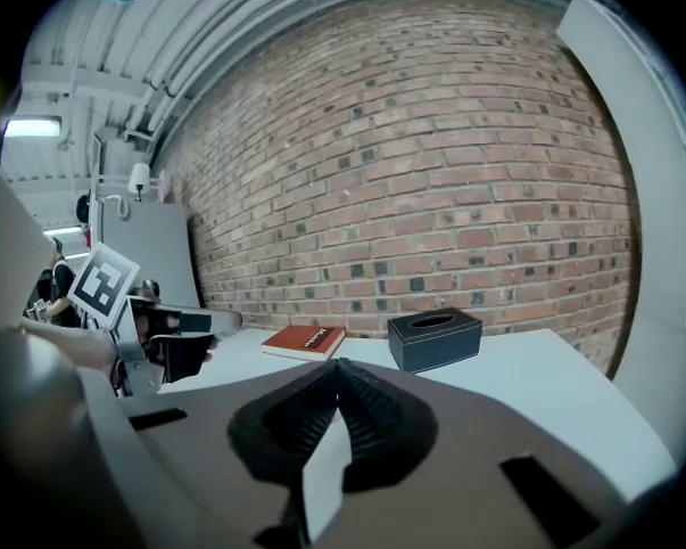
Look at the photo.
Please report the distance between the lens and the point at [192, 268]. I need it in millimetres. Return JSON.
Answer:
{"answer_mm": 922}
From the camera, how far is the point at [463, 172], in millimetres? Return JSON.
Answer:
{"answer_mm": 374}
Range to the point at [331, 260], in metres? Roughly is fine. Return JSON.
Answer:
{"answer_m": 0.56}
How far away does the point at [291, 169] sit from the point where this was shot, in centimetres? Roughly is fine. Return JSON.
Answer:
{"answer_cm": 55}
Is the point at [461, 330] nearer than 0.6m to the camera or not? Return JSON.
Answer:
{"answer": true}
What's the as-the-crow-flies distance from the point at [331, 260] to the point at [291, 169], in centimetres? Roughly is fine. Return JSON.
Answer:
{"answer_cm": 37}
